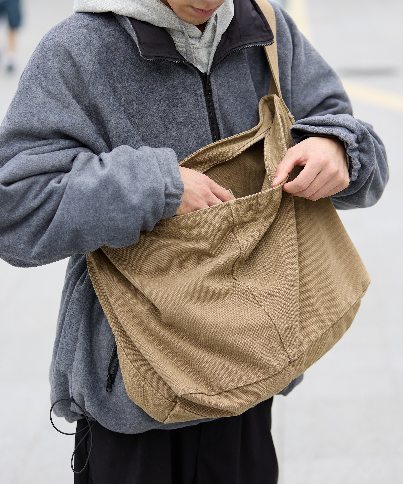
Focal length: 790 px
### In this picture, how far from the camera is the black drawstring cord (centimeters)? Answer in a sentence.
I'd say 164 centimetres.

